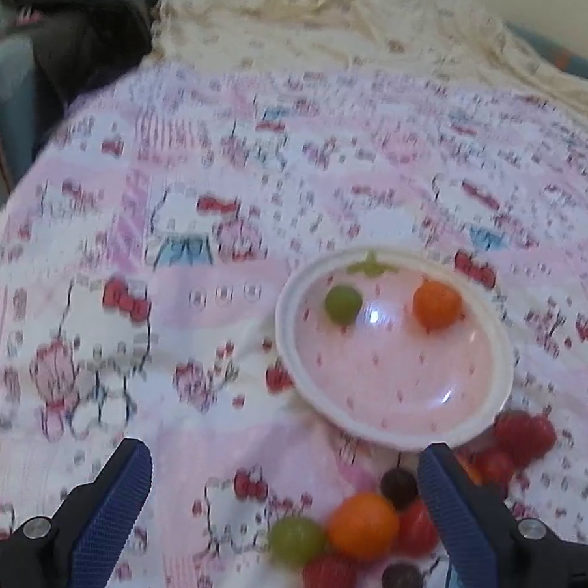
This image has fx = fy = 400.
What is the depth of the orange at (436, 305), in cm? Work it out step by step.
Actual size ≈ 4.4 cm
Endpoints: (421, 283), (451, 326)
Apparent size = √((451 - 421)² + (326 - 283)²) = 52 px
Depth = focal length × actual size / apparent size = 400 × 4.4 / 52 = 33.8 cm
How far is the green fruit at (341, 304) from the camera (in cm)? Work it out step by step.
Actual size ≈ 3.4 cm
Endpoints: (332, 321), (352, 286)
Apparent size = √((352 - 332)² + (321 - 286)²) = 40 px
Depth = focal length × actual size / apparent size = 400 × 3.4 / 40 = 34.0 cm
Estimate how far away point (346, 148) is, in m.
0.495
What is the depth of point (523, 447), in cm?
24.0
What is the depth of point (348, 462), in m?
0.253
